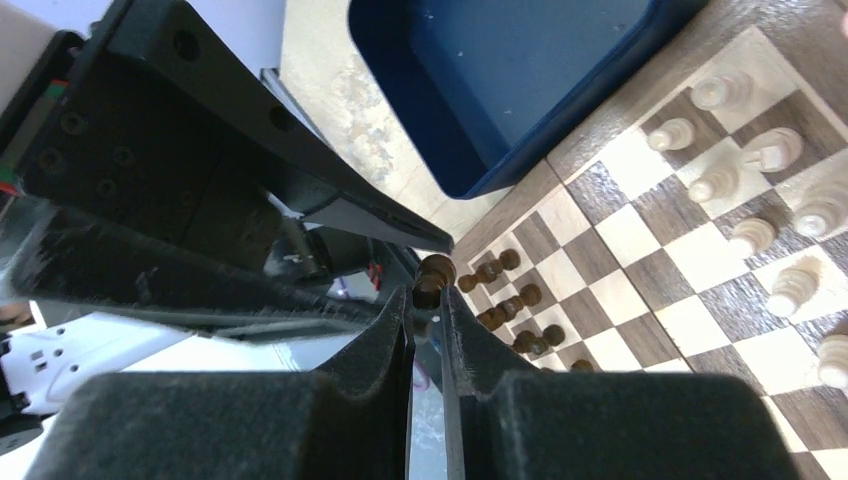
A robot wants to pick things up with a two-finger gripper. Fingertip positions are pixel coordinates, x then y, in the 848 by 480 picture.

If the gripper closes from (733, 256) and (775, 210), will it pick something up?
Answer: Yes

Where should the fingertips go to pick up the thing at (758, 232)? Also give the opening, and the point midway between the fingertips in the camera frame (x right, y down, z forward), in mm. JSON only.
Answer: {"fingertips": [[734, 259], [777, 208]], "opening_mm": 31, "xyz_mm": [150, -6, 200]}

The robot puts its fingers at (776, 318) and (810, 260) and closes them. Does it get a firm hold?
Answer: Yes

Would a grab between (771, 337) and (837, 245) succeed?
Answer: Yes

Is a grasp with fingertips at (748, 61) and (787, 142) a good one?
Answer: No

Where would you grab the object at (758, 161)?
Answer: [[752, 175], [812, 108]]

